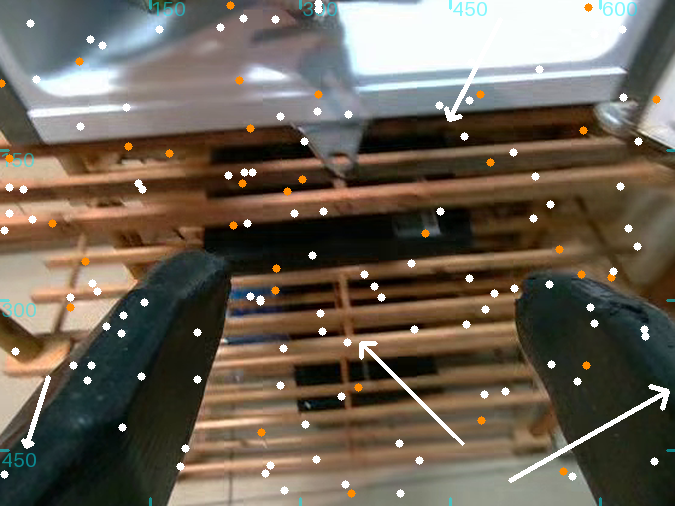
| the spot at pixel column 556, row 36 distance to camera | 30.3 centimetres |
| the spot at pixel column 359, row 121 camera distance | 31.3 centimetres |
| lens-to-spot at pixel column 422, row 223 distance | 46.2 centimetres |
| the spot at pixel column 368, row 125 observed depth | 32.1 centimetres |
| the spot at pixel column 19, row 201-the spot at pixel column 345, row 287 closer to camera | the spot at pixel column 19, row 201 |
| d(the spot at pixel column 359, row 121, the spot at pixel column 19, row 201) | 21.8 centimetres |
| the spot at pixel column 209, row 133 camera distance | 32.0 centimetres |
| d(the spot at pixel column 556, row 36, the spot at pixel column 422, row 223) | 20.2 centimetres |
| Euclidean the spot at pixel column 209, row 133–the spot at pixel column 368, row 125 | 10.6 centimetres |
